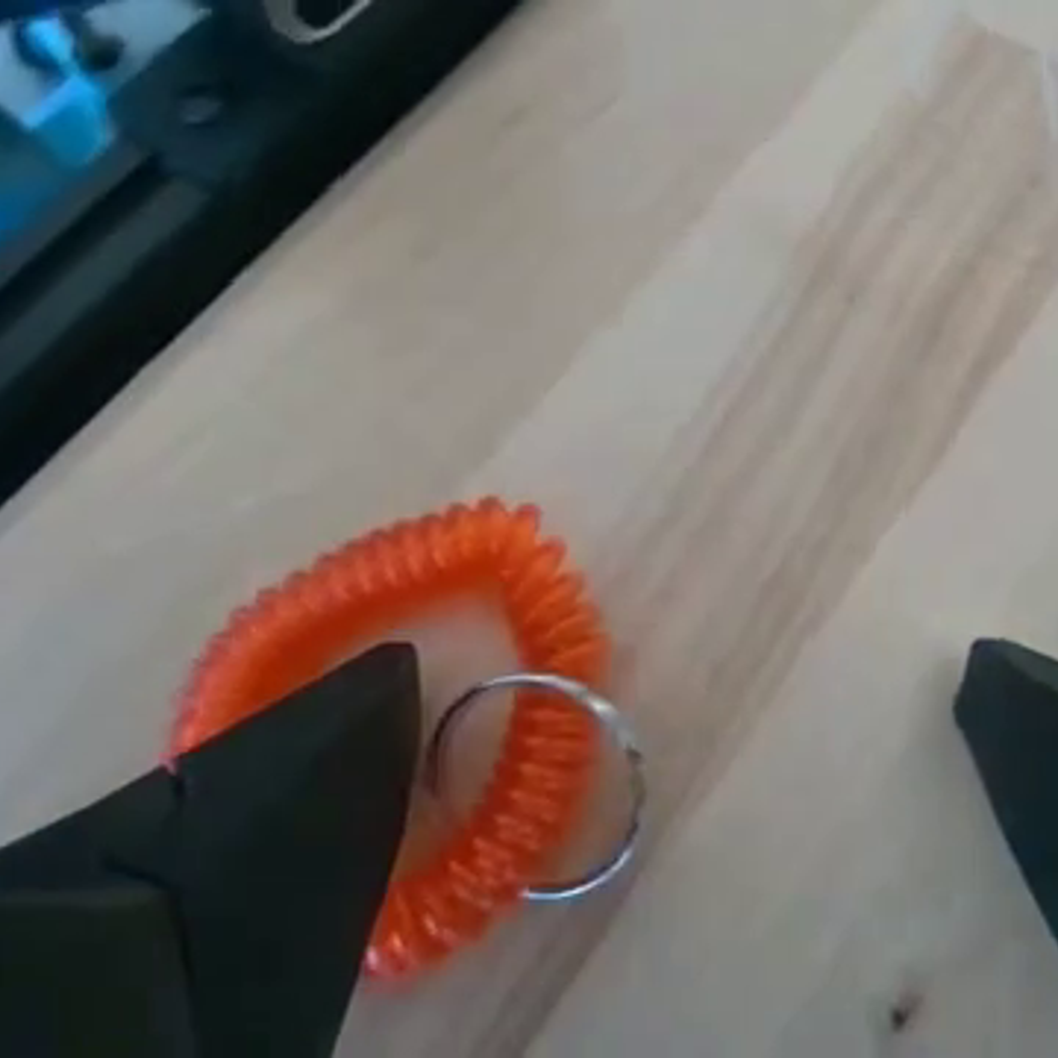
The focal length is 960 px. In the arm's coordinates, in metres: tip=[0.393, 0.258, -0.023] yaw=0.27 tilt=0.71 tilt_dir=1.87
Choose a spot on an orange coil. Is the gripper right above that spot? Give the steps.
Orange coil: pixel (456, 553)
Going straight down, the gripper lands at: (712, 683)
Gap right in the picture ≈ -0.028 m
Gap up in the picture ≈ 0.012 m
Picture right, in the arm's axes = (cos(yaw), sin(yaw)) = (cos(0.27), sin(0.27)) = (0.964, 0.267)
Picture up, in the arm's axes = (-sin(yaw), cos(yaw)) = (-0.267, 0.964)
Move = gap right × picture right + gap up × picture up = -0.028 × (0.964, 0.267) + 0.012 × (-0.267, 0.964) = (-0.030, 0.004) m
New position = tip + move = (0.393, 0.258) + (-0.030, 0.004) = (0.363, 0.262) m
Length of the move = √((-0.030)² + 0.004²) = 0.030 m
Lined up (within 0.02 m)? 0.030 ≥ 0.02, so no
